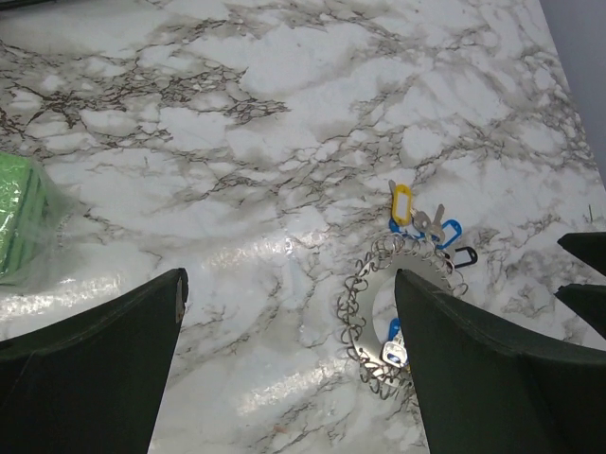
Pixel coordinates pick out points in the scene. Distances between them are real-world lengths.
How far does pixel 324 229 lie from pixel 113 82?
0.223 metres

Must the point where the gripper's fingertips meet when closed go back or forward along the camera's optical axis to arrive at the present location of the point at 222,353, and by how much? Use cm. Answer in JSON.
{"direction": "forward", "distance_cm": 14.8}

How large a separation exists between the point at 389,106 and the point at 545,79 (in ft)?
1.178

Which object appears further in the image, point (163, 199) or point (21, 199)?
point (163, 199)

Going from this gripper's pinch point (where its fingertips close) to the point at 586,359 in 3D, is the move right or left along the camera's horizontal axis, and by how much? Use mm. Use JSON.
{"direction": "right", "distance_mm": 54}

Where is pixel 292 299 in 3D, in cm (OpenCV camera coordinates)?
(-1.2, 6.1, 33.3)

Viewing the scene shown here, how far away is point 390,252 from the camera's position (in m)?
0.390

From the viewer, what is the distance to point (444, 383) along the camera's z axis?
9.9cm

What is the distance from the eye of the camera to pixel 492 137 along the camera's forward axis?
1.678ft

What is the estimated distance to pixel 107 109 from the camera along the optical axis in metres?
0.299

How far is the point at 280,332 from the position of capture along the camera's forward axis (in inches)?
12.67

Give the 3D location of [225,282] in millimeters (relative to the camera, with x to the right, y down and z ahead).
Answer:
(-67, 43, 311)

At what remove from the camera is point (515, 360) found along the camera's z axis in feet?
0.215

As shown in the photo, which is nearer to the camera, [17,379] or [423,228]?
[17,379]

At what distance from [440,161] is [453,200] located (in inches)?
1.98

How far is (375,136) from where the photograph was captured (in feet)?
1.371

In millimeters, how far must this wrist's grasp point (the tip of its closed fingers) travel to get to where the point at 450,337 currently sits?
70

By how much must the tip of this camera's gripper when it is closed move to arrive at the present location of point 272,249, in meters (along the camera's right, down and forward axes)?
(-0.024, -0.003, 0.186)

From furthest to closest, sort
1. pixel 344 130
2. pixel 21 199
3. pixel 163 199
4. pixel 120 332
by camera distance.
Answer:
pixel 344 130
pixel 163 199
pixel 21 199
pixel 120 332

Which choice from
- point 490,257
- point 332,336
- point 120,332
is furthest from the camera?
point 490,257

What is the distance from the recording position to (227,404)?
0.954ft

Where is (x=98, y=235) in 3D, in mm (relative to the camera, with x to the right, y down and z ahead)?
(-156, 3, 277)

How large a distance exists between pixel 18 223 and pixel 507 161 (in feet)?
1.798

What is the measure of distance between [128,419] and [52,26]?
0.330 m

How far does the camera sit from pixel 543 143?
564 millimetres

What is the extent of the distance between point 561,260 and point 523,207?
0.324ft
